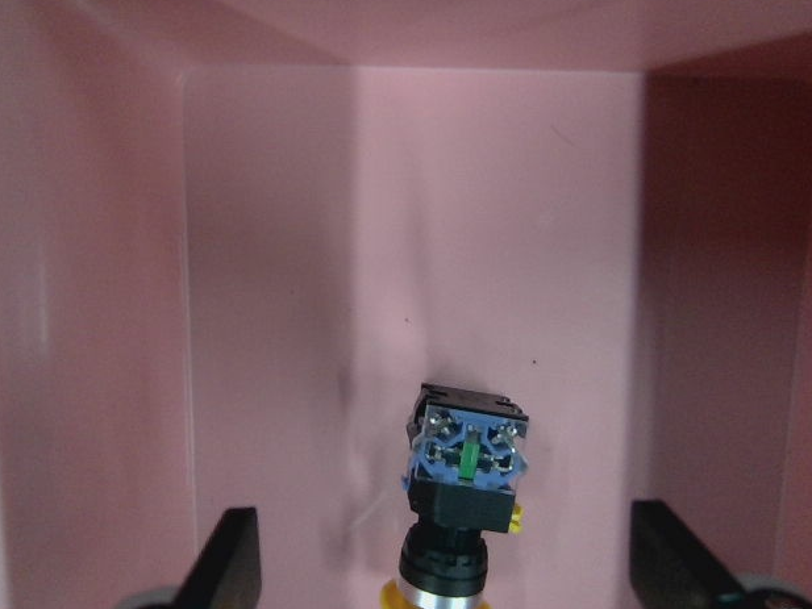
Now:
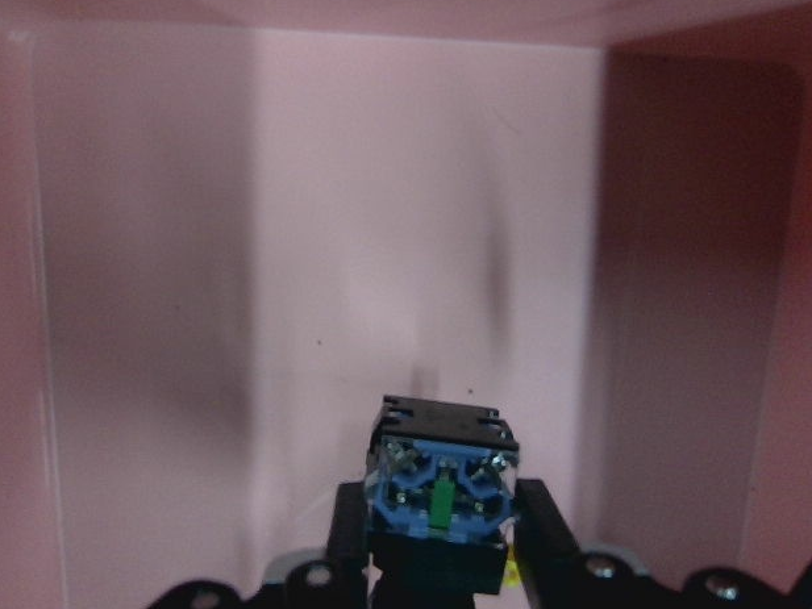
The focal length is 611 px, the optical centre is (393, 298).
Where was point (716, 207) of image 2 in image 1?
[746, 204]
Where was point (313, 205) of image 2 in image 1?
[401, 208]
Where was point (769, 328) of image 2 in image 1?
[798, 309]
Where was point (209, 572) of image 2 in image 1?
[313, 518]
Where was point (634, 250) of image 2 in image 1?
[675, 242]
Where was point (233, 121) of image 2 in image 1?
[338, 141]
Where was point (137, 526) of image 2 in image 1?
[255, 476]
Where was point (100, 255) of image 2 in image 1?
[231, 250]
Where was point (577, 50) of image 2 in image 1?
[621, 75]
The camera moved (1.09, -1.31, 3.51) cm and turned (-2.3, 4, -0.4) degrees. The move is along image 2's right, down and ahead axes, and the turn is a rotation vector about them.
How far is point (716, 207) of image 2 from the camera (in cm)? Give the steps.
Match in image 1: (746, 204)
Lens distortion: small
Corrected for the turn = (746, 204) rotated by (2.3, -4, 0.4) degrees = (694, 185)
Parallax in x = 694 − 716 = -22 px
Pixels from centre = 694 − 393 = 301 px
Depth = (focal length × move right − pixels from centre × move ahead) ÷ parallax = (611 × 1.09 − 301 × 3.51) ÷ (-22) = (665.99 − 1056.51) ÷ (-22) = -390.52 ÷ (-22) = 17.8 cm
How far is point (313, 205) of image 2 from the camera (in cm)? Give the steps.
Match in image 1: (401, 208)
Lens distortion: small
Corrected for the turn = (401, 208) rotated by (2.3, -4, 0.4) degrees = (359, 183)
Parallax in x = 359 − 313 = 46 px
Pixels from centre = 359 − 393 = -34 px
Depth = (focal length × move right − pixels from centre × move ahead) ÷ parallax = (611 × 1.09 − (-34) × 3.51) ÷ 46 = (665.99 − (-119.34)) ÷ 46 = 785.33 ÷ 46 = 17.1 cm
